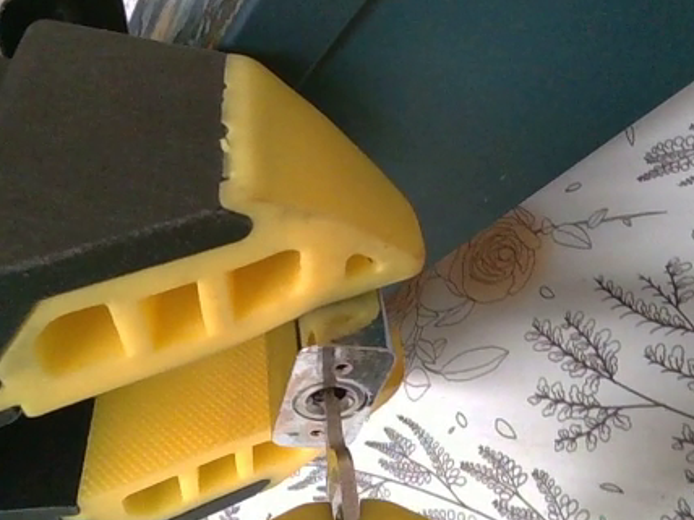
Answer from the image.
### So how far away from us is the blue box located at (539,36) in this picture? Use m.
0.106 m

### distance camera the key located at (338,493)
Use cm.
8.7 cm

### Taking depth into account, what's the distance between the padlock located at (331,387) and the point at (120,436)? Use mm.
36 mm

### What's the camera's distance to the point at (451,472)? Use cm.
16.4 cm

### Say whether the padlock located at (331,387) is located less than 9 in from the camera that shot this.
yep

